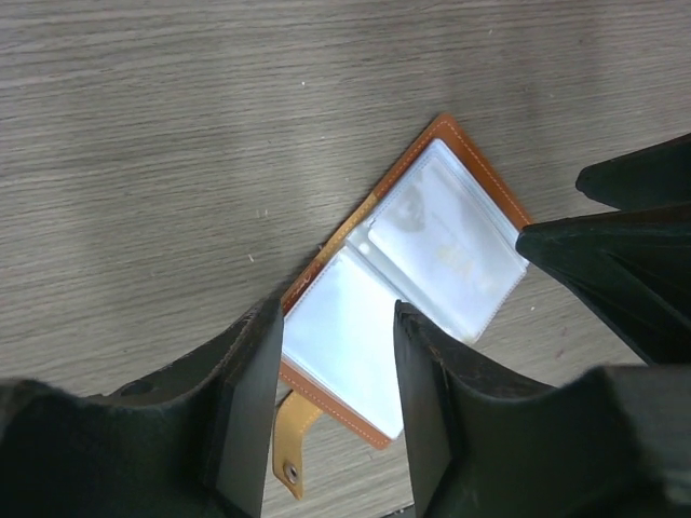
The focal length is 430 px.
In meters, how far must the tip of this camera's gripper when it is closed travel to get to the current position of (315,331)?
0.06

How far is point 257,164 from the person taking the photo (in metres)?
0.20

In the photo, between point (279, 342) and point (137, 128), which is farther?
point (137, 128)

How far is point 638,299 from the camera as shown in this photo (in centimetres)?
15.4

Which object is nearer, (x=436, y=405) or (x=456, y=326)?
(x=436, y=405)

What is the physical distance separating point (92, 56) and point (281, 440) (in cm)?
18.9

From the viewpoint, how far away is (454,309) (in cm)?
23.5

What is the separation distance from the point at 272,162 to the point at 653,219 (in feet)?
0.50

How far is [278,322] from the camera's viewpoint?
0.14 meters

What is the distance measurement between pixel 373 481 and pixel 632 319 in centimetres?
16.9

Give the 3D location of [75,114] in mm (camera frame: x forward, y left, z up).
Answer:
(170, 110, 59)

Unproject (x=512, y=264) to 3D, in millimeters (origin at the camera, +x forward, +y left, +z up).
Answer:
(242, -95, -2)

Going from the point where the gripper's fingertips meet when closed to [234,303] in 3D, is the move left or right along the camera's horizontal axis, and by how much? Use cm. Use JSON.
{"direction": "left", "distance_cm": 5.0}

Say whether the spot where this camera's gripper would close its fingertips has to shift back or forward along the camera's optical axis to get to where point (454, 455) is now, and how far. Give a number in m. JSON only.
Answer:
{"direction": "back", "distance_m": 0.077}

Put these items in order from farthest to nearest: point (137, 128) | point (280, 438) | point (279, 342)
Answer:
1. point (280, 438)
2. point (137, 128)
3. point (279, 342)

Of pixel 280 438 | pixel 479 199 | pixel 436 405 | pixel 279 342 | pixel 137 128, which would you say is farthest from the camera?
pixel 479 199

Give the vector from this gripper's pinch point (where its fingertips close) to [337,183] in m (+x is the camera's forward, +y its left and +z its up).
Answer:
(0.060, 0.001, 0.056)

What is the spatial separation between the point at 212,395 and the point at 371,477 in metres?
0.21

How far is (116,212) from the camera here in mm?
181

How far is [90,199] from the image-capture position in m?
0.18

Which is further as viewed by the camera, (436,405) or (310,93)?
(310,93)

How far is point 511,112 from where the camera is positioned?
23.4cm

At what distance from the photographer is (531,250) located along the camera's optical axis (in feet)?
0.59

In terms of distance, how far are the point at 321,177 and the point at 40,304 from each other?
0.442 ft

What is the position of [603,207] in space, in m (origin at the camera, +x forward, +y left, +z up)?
(0.267, -0.163, 0.034)

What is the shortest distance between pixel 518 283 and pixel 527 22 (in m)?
0.15

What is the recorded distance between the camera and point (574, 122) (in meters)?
0.25
